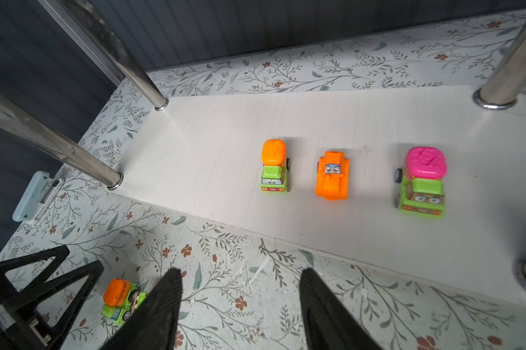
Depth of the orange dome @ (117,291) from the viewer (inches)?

The depth is 10.8 in.

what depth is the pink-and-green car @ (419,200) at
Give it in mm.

It's 168 mm away.

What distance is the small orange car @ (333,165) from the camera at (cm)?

It's 19.5 cm away.

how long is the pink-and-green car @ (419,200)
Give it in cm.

I make the pink-and-green car @ (419,200) about 5.3 cm.

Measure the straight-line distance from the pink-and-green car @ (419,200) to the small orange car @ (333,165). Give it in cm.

The distance is about 6.9 cm.

